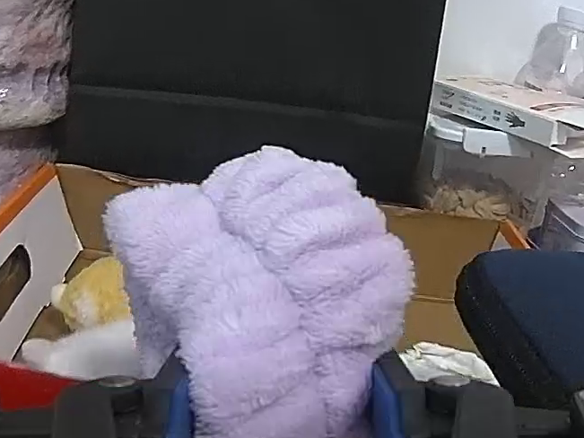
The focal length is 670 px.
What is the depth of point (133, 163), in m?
0.466
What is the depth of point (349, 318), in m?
0.131
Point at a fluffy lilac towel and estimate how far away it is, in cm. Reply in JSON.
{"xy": [273, 309], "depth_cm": 12.9}
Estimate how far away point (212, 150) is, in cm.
46.7
